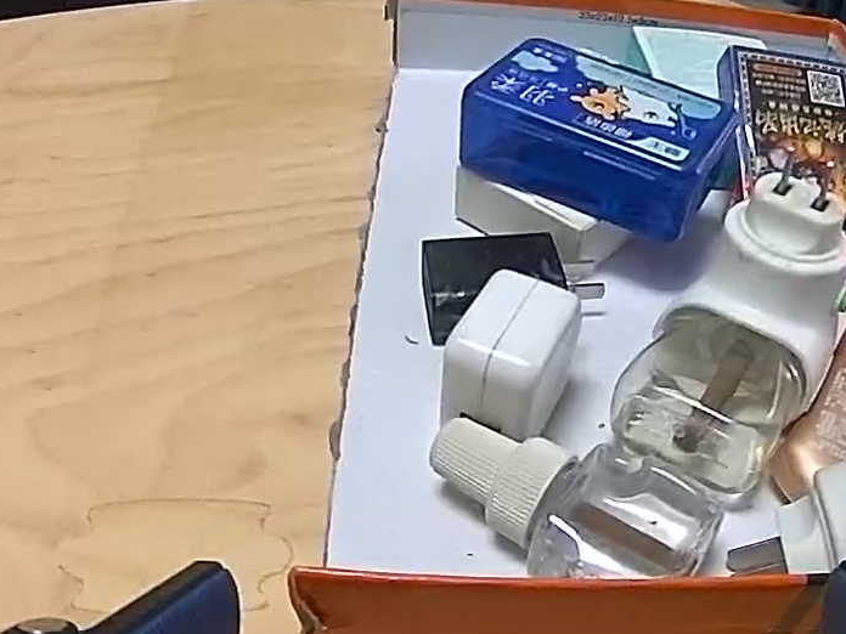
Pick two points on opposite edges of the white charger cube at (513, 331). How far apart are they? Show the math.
Physical size ≈ 3.7 cm
Edge pixels: (490, 426), (527, 276)
Size in pixels = √((527 − 490)² + (426 − 276)²) = 154 px
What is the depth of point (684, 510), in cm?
19.2
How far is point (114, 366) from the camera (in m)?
0.239
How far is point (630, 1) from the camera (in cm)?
35.1
